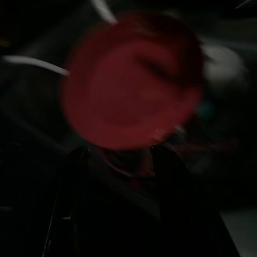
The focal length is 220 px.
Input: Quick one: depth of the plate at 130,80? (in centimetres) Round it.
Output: Approx. 31 centimetres
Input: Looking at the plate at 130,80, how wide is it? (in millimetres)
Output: Approx. 199 millimetres
